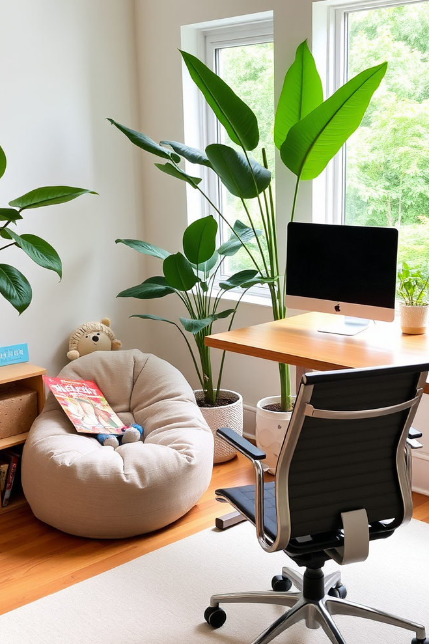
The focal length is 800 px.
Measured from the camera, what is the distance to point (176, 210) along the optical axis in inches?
172

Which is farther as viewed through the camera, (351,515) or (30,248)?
(30,248)

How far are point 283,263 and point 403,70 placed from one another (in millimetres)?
1056

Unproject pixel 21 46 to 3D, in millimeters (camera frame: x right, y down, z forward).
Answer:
(-917, -1312, 3816)

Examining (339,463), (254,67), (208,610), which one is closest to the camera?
(339,463)

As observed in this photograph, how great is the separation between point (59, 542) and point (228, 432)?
1.26m

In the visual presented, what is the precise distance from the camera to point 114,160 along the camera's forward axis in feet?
14.2

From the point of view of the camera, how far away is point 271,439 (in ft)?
12.0

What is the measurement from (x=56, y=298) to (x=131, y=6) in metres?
1.65

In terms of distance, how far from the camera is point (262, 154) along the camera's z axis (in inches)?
150

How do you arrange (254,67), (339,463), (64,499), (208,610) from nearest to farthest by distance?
(339,463)
(208,610)
(64,499)
(254,67)

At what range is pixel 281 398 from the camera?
3.72 m

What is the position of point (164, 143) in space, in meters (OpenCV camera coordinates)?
(-0.23, -0.82, 3.67)

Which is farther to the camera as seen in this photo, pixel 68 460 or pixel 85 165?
pixel 85 165

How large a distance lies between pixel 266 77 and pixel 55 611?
2.68 m

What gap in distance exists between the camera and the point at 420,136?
135 inches

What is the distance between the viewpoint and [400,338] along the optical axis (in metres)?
3.06

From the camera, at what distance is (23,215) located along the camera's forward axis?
3899mm

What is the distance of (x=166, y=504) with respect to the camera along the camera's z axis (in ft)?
10.4

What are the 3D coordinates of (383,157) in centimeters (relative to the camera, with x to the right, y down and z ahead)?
(76, -74, 357)

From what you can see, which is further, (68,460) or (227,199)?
(227,199)

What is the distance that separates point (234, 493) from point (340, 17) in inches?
90.4

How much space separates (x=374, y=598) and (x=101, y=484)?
108cm
